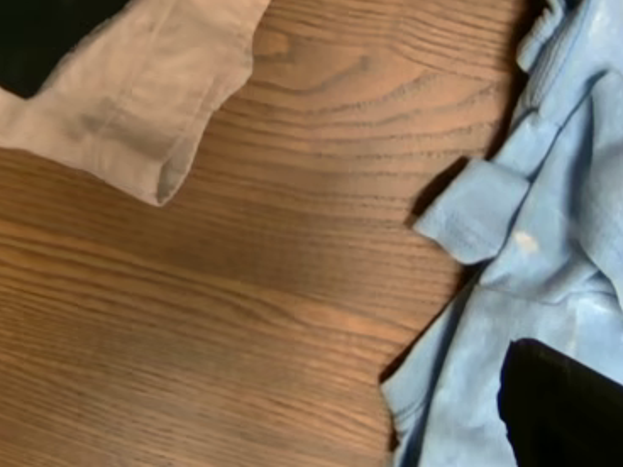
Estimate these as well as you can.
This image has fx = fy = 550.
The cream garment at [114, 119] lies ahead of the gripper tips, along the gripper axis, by 4.8 inches.
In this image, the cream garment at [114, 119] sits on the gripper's left.
